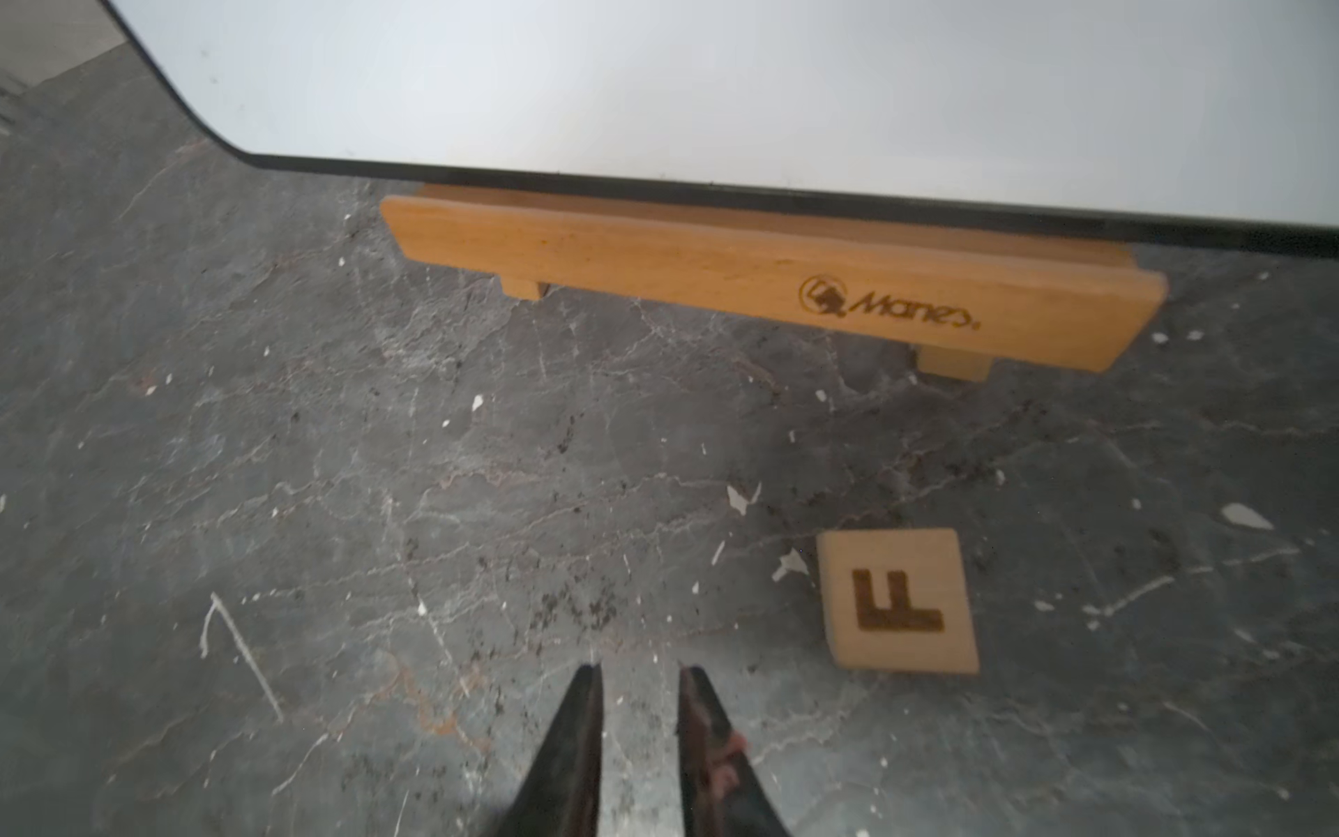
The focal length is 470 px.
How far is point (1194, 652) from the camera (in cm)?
11.7
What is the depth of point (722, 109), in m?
0.107
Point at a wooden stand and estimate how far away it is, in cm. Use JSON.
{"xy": [973, 294], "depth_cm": 9.5}
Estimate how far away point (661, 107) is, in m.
0.112
